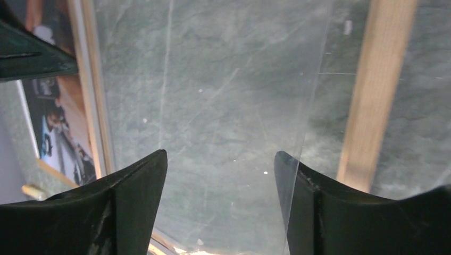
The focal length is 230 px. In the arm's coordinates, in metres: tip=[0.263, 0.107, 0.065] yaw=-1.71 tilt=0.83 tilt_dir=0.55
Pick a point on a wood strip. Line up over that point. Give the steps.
Wood strip: pixel (392, 13)
Spot straight below the gripper: (261, 134)
Gap right in the image: about 0.079 m
Gap up in the image: about 0.083 m
Image right, in the arm's axes = (cos(yaw), sin(yaw)) = (cos(-1.71), sin(-1.71)) = (-0.139, -0.990)
Image up, in the arm's axes = (-sin(yaw), cos(yaw)) = (0.990, -0.139)
Move = gap right * image right + gap up * image up = 0.079 * (-0.139, -0.990) + 0.083 * (0.990, -0.139) = (0.071, -0.090) m
Goal = tip + move = (0.263, 0.107) + (0.071, -0.090) = (0.334, 0.017) m
Length of the move = sqrt(0.071^2 + (-0.090)^2) = 0.115 m
Lined up before moving (within 0.02 m)? 0.115 >= 0.02, so no
